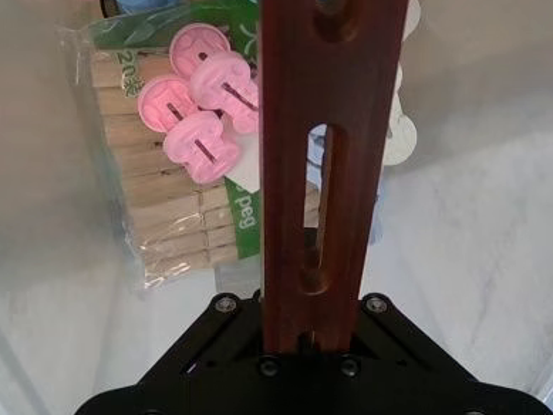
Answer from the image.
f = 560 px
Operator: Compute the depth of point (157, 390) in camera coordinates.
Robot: 11.8 cm
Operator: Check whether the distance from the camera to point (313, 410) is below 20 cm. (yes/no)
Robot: yes
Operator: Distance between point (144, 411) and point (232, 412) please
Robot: 1.8 cm
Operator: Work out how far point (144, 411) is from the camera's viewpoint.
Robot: 11.4 cm
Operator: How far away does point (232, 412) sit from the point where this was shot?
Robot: 11.4 cm
